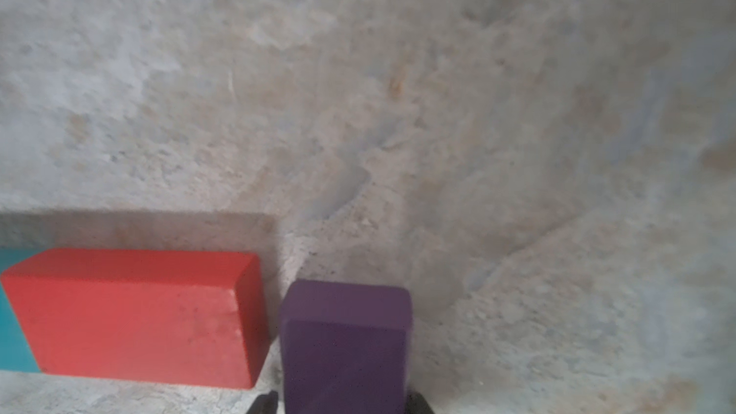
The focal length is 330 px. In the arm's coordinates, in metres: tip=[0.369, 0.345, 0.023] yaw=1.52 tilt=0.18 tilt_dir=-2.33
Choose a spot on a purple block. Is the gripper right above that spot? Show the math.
Purple block: pixel (342, 367)
Going straight down, the gripper lands at: (341, 405)
Offset right in the image ≈ 0.002 m
Offset up in the image ≈ 0.025 m
Image right, in the arm's axes = (cos(yaw), sin(yaw)) = (cos(1.52), sin(1.52)) = (0.051, 0.999)
Image up, in the arm's axes = (-sin(yaw), cos(yaw)) = (-0.999, 0.051)
Move = offset right × image right + offset up × image up = 0.002 × (0.051, 0.999) + 0.025 × (-0.999, 0.051) = (-0.025, 0.003) m
Goal = tip + move = (0.369, 0.345) + (-0.025, 0.003) = (0.344, 0.348) m
Length of the move = √((-0.025)² + 0.003²) = 0.025 m
Lined up (within 0.02 m)? 0.025 ≥ 0.02, so no
